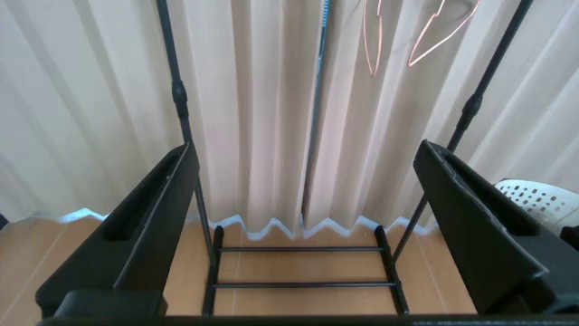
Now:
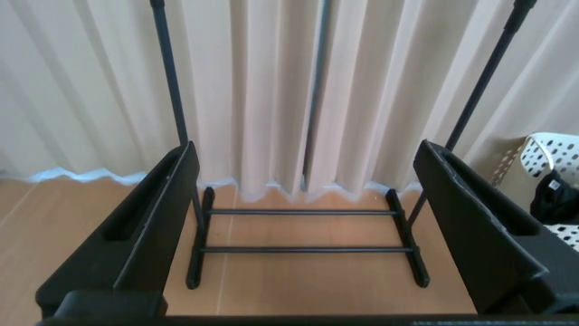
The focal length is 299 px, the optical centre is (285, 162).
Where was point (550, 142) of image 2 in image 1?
[517, 187]
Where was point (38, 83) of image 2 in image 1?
[75, 147]
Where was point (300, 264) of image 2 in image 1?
[299, 299]
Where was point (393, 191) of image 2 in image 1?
[380, 227]
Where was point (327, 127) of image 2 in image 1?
[320, 181]
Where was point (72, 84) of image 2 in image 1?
[104, 149]
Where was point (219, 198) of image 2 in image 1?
[228, 237]
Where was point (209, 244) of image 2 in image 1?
[220, 279]
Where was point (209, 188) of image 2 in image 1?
[219, 227]
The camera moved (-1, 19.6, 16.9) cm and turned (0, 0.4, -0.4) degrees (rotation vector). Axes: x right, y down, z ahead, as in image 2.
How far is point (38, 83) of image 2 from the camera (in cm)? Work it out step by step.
In image 1: (75, 147)
Lens distortion: small
With the camera's turn undone = (75, 147) rotated by (0, -0.4, 0.4) degrees = (72, 145)
Parallax in y = 145 - 83 = 62 px
Pixels from centre = 145 - 162 = -17 px
Depth = (focal length * move down - pixels from centre * move ahead) / parallax = (299 * 19.6 - (-17) * 16.9) / 62 = (5860.4 - (-287.3)) / 62 = 6147.7 / 62 = 99.2 cm
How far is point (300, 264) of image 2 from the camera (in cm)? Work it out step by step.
In image 1: (299, 299)
Lens distortion: small
With the camera's turn undone = (299, 299) rotated by (0, -0.4, 0.4) degrees = (296, 299)
Parallax in y = 299 - 264 = 35 px
Pixels from centre = 299 - 162 = 137 px
Depth = (focal length * move down - pixels from centre * move ahead) / parallax = (299 * 19.6 - 137 * 16.9) / 35 = (5860.4 - 2315.3) / 35 = 3545.1 / 35 = 101.3 cm
